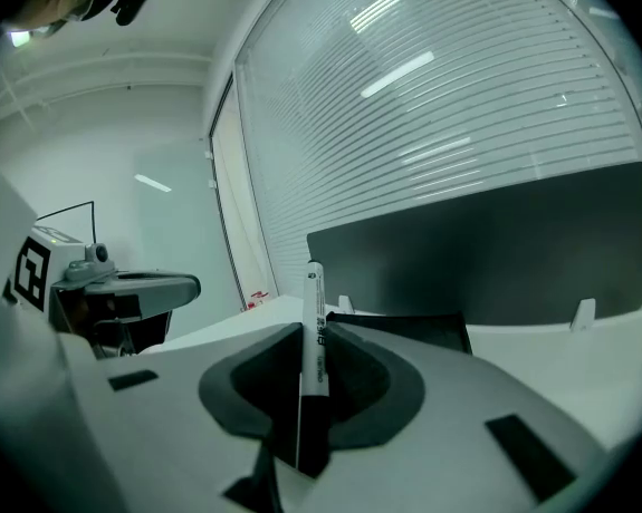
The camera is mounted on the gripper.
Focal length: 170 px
> please estimate depth for the box located at <404, 327>
Give it in mm. Reply in plain English.
In this image, the depth of the box located at <404, 327> is roughly 251 mm.
> Distance from camera to pixel <259, 202> minus distance to pixel <322, 356>: what is it (mm)? Reply in plain English.
The front-to-back separation from pixel <322, 356> back to pixel <259, 202> is 661 mm.
> Pixel <250, 271> nearer to the lens than the marker located at <315, 318>? True or false?
False
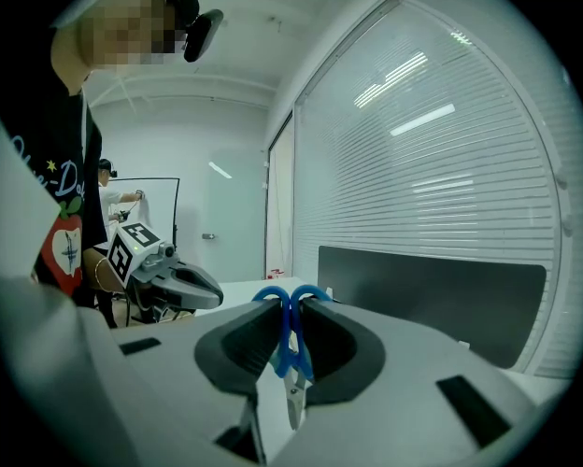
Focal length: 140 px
> please estimate depth for pixel <197, 340>
Give it in mm. Reply in plain English.
In this image, the depth of pixel <197, 340> is roughly 43 mm.
> Distance from camera to pixel <287, 123> minus distance to pixel <361, 197>: what is it (mm)? Reply in plain English.
The front-to-back separation from pixel <361, 197> back to pixel <287, 123> is 855 mm.
> Pixel <196, 307> nearer to the lens than pixel <183, 210>? True or false?
True
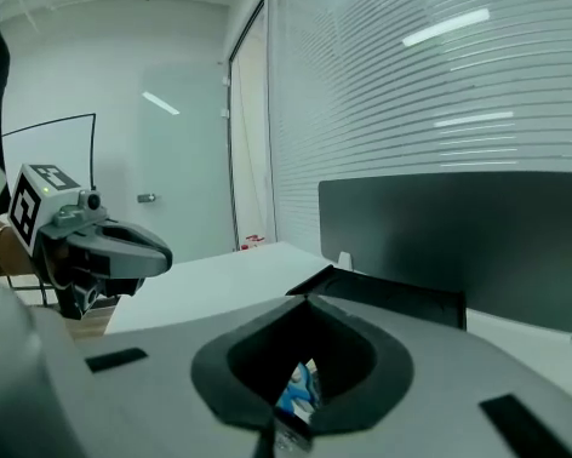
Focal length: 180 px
> please estimate depth for the box located at <393, 295>
Give it in mm. Reply in plain English.
In this image, the depth of the box located at <393, 295> is roughly 251 mm.
> Distance from camera to pixel <193, 155> minus distance to pixel <345, 58>: what is it (mm)? Reply in plain English.
The front-to-back separation from pixel <345, 58> back to pixel <193, 155> is 1143 mm.
> Pixel <221, 211> nearer to the lens than pixel <278, 255>? True or false?
False
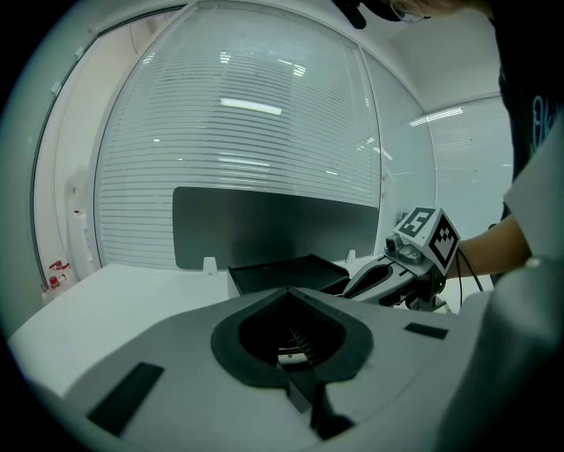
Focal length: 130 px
> please estimate depth for pixel <377, 113>
Give it in mm. Reply in plain English.
In this image, the depth of pixel <377, 113> is roughly 550 mm.
> Distance from camera to the dark board located at <263, 229> minus distance to pixel <326, 271>: what is it (mm)? Reply in plain English.
The front-to-back separation from pixel <326, 271> back to the dark board located at <263, 229> is 87 mm.
> Pixel <373, 250> nearer to the lens than pixel <178, 161>? True or false?
False
